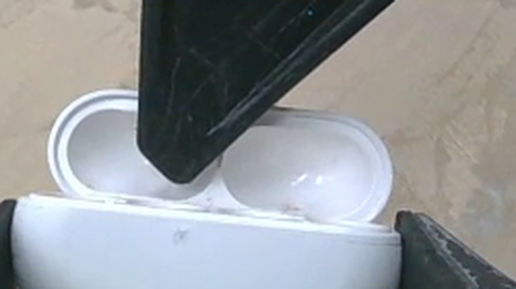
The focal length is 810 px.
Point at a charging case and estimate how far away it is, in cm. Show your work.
Position in the image: (197, 283)
Edge pixels: (18, 206), (400, 260)
Span in the image = √((400 - 18)² + (260 - 206)²) = 386 px
Actual span ≈ 6.3 cm
Distance = focal length · actual span / span in the image = 810 · 6.3 / 386 = 13.2 cm
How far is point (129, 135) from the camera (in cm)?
15.3
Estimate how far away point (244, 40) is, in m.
0.145
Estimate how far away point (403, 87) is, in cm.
42.7
